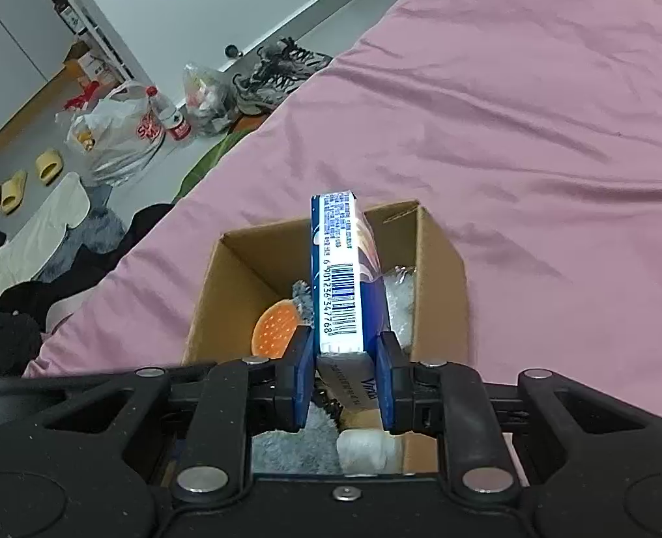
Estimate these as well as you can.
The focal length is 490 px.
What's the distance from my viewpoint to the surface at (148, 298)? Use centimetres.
The distance between the lens and the surface at (148, 298) is 47.2 cm.
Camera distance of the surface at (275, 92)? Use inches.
Along the camera's viewing axis, the surface at (275, 92) is 49.2 in out.
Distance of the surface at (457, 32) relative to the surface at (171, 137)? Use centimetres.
A string stretched from the surface at (171, 137) to the surface at (457, 32) would measure 116.5 cm.
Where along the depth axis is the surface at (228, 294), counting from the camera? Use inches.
The z-distance from the camera to the surface at (228, 294) is 13.7 in.
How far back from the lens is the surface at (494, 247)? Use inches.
The camera sees the surface at (494, 247) at a depth of 13.8 in.
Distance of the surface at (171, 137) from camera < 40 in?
no
